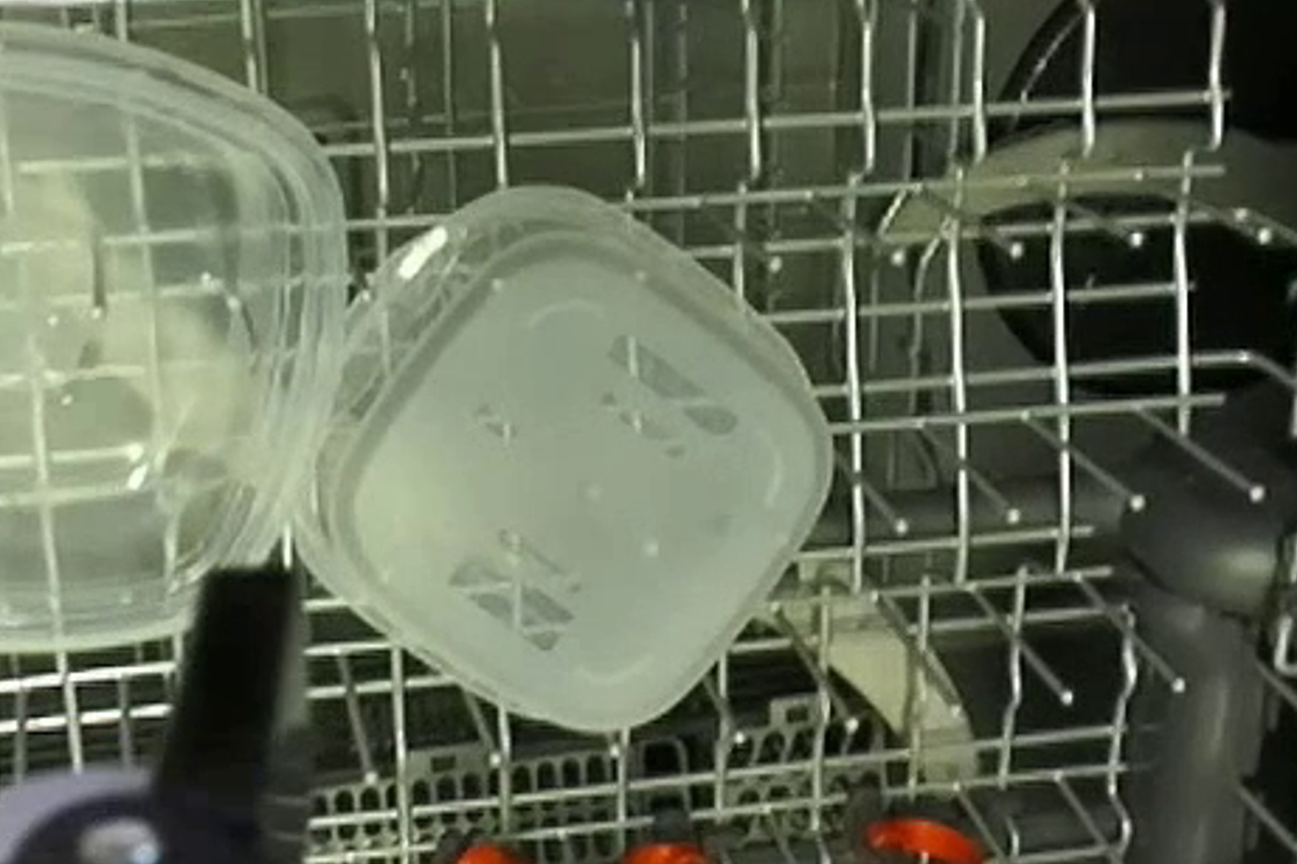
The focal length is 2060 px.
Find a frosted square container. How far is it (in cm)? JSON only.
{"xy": [580, 462], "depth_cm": 64.7}
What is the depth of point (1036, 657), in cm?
84.1
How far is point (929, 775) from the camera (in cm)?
86.5
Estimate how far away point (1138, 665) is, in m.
0.849
